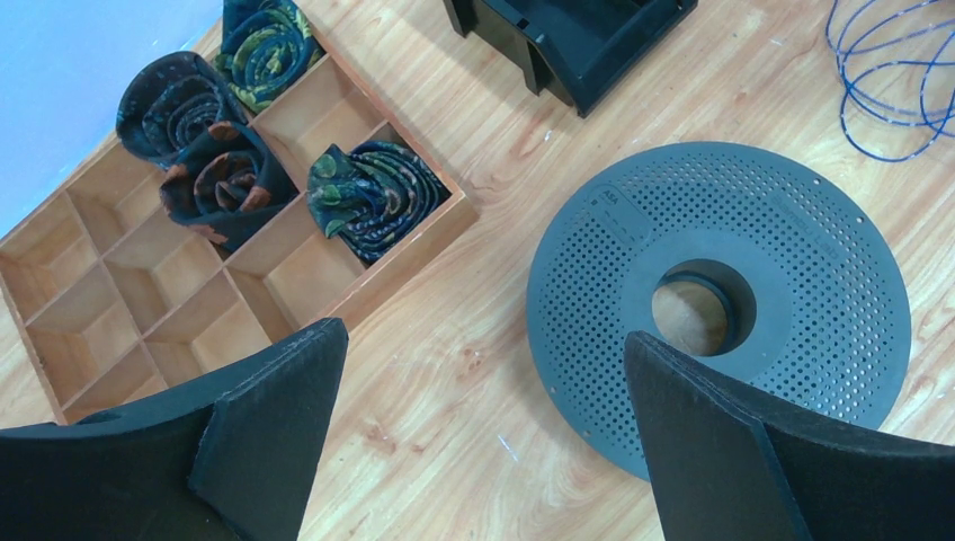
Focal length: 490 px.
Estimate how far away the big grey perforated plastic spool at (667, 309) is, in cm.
26.0
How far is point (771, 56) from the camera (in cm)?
35.9
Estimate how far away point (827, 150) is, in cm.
33.6
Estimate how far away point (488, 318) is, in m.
0.361
